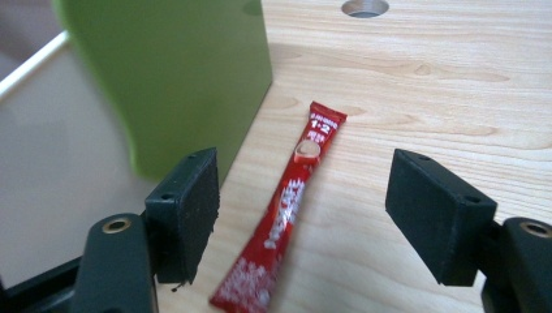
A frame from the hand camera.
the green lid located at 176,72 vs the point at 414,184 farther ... The green lid located at 176,72
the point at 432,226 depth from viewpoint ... 8 centimeters
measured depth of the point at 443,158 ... 17 centimeters
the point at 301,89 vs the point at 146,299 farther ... The point at 301,89
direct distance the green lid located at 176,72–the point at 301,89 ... 13 centimeters
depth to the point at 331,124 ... 19 centimeters
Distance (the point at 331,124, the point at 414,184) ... 11 centimeters
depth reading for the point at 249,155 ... 19 centimeters
